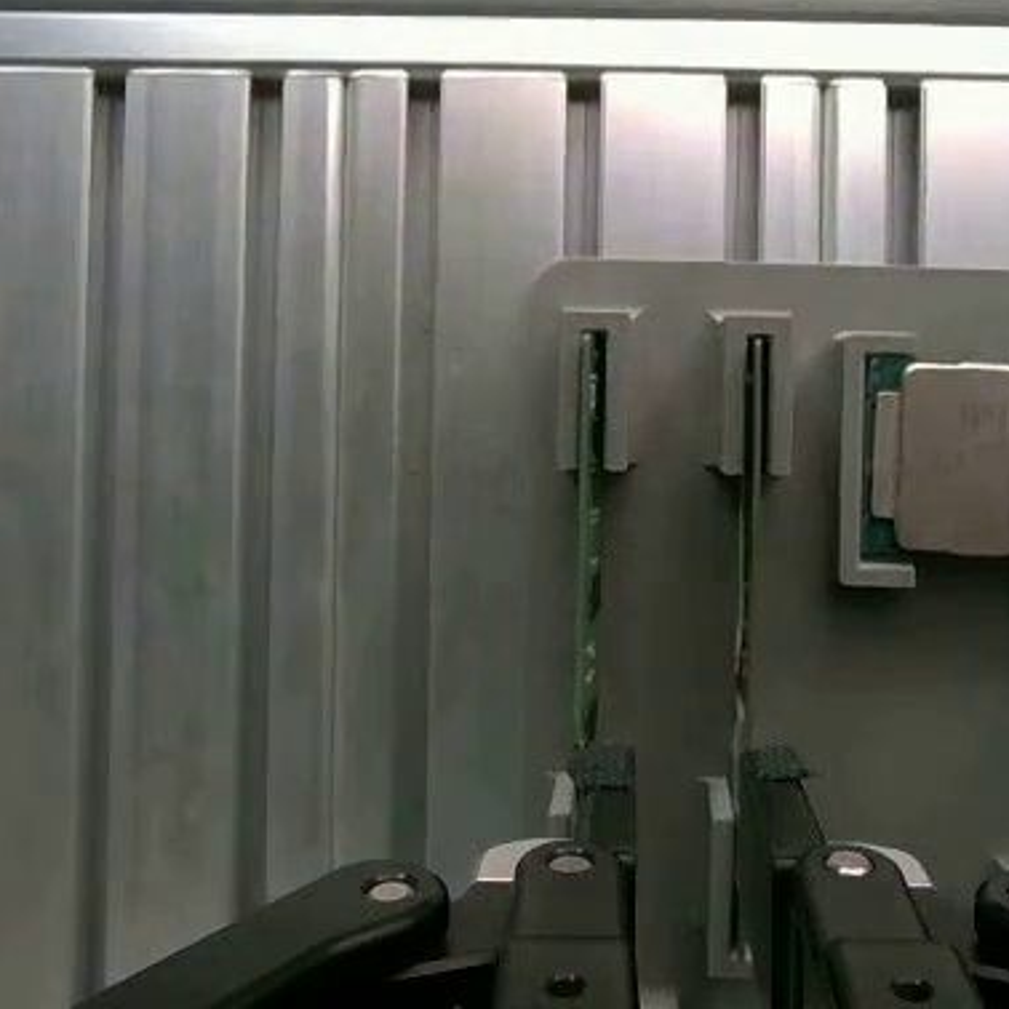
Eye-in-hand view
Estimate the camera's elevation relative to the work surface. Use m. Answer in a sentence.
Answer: It's 0.260 m up.
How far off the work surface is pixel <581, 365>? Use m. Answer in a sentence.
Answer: Its height is 0.030 m.
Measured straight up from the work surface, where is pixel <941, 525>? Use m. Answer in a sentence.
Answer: Its height is 0.022 m.
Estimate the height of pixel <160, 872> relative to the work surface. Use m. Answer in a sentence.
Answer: Its height is 0.000 m.
